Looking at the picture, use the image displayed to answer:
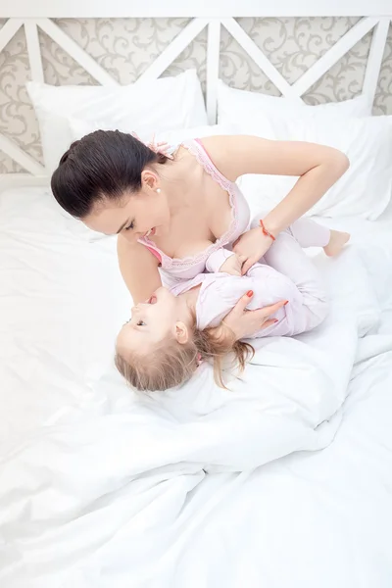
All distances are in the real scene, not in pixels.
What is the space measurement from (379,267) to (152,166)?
84cm

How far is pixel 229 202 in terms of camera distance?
4.63ft

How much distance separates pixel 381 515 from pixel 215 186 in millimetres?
861

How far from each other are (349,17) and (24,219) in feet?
5.39

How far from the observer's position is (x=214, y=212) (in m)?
1.40

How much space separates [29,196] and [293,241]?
1.40m

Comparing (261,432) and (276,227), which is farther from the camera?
(276,227)

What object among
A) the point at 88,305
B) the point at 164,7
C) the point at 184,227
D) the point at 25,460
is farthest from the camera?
the point at 164,7

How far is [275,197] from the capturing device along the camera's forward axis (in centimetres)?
205

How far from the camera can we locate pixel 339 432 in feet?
3.87

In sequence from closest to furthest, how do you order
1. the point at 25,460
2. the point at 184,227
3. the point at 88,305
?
the point at 25,460 → the point at 184,227 → the point at 88,305

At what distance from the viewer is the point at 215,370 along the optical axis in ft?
4.20

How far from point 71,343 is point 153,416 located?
477 mm

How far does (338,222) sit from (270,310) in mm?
874

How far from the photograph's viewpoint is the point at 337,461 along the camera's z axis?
110 cm

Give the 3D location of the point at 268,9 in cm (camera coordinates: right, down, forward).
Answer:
(30, -119, 217)

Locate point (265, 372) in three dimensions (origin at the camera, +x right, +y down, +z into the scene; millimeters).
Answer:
(167, 190, 1257)

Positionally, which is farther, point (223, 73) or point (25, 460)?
point (223, 73)

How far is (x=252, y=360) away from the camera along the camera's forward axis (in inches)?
51.2

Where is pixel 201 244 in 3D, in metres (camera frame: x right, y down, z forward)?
(0.01, -0.14, 1.43)

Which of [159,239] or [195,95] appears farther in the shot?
[195,95]

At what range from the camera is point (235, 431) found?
1.09 metres

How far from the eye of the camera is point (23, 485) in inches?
40.2
